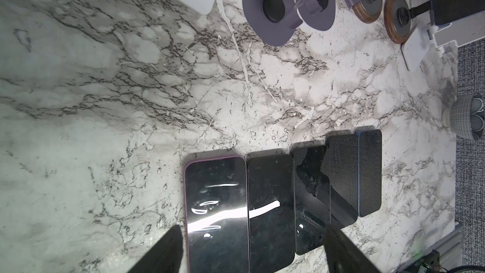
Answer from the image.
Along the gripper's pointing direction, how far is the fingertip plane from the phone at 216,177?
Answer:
10.2 cm
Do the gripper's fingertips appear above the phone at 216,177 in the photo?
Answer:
no
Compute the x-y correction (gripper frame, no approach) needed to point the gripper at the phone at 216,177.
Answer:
left 3.8 cm / down 5.0 cm
